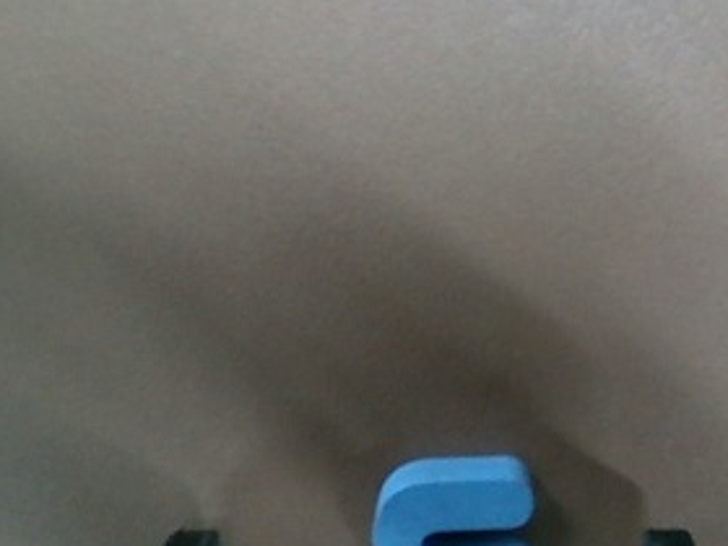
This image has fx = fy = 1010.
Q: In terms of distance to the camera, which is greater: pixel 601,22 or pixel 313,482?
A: Pixel 313,482
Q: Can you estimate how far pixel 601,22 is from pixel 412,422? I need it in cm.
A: Around 6.6 cm
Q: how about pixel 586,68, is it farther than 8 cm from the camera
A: Yes
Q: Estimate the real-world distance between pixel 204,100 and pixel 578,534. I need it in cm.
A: Around 8.7 cm
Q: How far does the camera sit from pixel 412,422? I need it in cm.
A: Around 15.6 cm
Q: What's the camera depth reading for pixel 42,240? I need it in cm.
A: Around 15.6 cm
